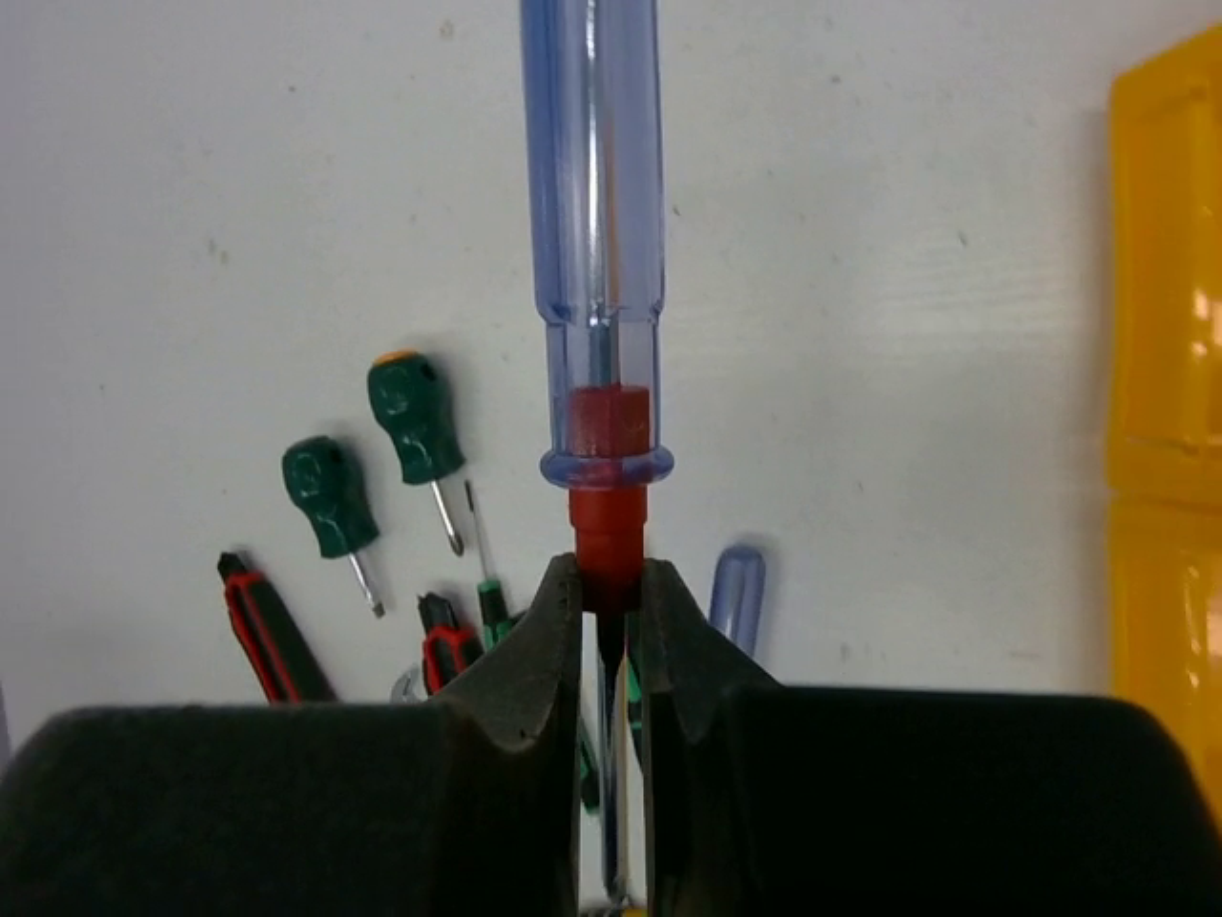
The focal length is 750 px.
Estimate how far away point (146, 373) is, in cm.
44.9
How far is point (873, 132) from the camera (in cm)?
26.5
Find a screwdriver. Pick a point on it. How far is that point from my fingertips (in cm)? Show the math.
Where the fingertips would meet: at (610, 581), depth ≈ 14.9 cm
Screwdriver: at (325, 482), depth ≈ 36.3 cm
Ahead = object depth - fingertip depth = 36.3 - 14.9 = 21.4 cm
Right of the fingertips ≈ -14.1 cm
Down from the fingertips ≈ -1.4 cm
Total distance = √(ahead² + right² + down²) = √(21.4² + (-14.1)² + (-1.4)²) = 25.7 cm
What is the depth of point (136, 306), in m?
0.445
